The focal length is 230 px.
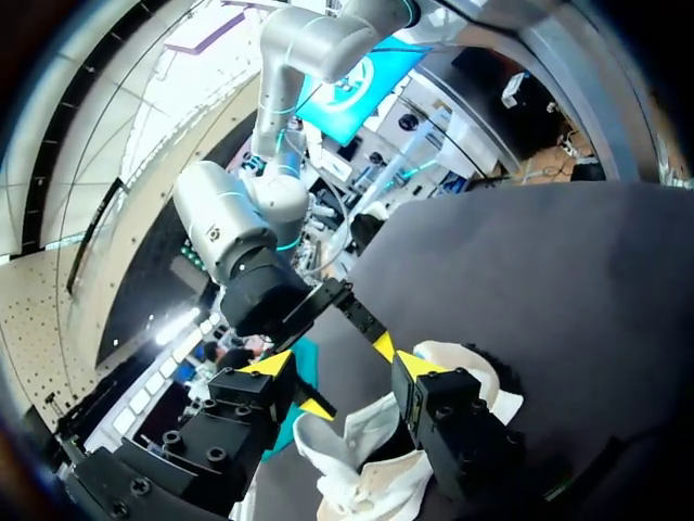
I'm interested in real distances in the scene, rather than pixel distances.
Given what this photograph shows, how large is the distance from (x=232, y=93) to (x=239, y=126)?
2.969 ft

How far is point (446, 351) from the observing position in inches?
6.24

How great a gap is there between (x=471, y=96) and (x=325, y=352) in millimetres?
1870

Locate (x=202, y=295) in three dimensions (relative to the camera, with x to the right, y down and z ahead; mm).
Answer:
(-3699, 777, 5087)

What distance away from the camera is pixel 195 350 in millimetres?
4693

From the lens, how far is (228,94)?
369.6 cm

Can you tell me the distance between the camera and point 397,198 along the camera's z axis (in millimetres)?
4502

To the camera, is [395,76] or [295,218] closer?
[295,218]

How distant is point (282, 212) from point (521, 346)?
35.9 cm

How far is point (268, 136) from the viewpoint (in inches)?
20.66

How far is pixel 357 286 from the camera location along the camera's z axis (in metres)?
0.829

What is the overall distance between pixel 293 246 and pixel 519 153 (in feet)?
6.570

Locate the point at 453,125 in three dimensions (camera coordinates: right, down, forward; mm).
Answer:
(998, -1289, 1651)

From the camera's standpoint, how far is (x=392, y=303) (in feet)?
1.720

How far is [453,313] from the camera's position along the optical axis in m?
0.323

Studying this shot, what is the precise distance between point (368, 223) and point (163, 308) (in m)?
5.947

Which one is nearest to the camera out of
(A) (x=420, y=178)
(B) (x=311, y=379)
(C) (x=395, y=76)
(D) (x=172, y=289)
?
(B) (x=311, y=379)

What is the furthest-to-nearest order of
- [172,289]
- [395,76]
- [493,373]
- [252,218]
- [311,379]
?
[172,289], [395,76], [311,379], [252,218], [493,373]

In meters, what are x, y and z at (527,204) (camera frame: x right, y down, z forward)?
(0.305, -0.102, 0.284)

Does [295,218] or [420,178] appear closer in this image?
[295,218]

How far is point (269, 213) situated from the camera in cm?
31.7

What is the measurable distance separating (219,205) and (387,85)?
1493 mm

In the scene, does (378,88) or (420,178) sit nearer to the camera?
(378,88)
